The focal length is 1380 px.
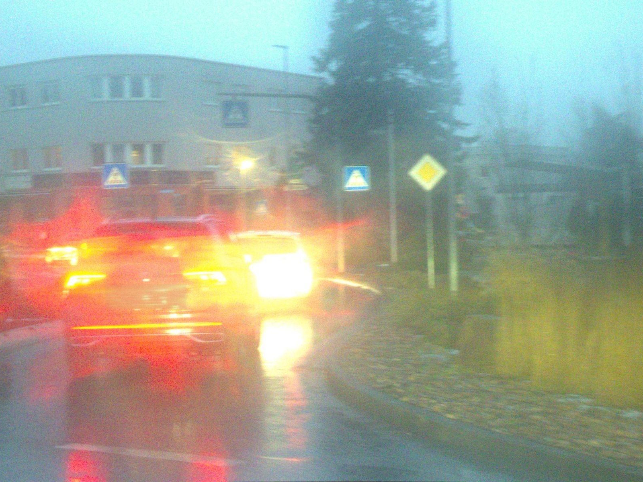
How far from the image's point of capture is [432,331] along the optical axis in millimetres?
17300

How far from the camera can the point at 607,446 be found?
864 centimetres

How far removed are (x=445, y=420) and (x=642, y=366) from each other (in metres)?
1.59

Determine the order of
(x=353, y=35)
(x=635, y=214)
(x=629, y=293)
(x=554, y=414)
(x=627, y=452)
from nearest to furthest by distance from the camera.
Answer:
(x=627, y=452)
(x=554, y=414)
(x=629, y=293)
(x=635, y=214)
(x=353, y=35)

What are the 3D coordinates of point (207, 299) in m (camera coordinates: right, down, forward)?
(-1.10, 0.56, 13.28)

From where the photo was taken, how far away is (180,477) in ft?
43.2

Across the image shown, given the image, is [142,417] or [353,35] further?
[353,35]

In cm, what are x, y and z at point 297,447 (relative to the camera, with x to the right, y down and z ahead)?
(-43, 364, 2444)

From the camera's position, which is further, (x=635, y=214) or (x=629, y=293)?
(x=635, y=214)

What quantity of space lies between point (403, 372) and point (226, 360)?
1703mm

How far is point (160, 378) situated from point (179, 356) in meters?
0.28

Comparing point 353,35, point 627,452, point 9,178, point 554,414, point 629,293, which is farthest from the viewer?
point 9,178

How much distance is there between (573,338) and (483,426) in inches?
127

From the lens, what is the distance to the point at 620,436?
8.94 meters

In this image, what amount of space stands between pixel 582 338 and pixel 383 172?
30614 mm

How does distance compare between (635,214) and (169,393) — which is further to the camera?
(635,214)

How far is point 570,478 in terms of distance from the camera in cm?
801

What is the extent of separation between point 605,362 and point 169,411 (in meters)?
4.34

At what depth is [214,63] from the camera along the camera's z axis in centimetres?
7617

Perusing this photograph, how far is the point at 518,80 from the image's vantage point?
28.6m

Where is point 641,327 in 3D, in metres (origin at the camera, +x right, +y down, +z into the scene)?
(2.42, 0.65, 10.39)

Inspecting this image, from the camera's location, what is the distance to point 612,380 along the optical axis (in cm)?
1049

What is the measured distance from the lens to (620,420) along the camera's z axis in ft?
31.5
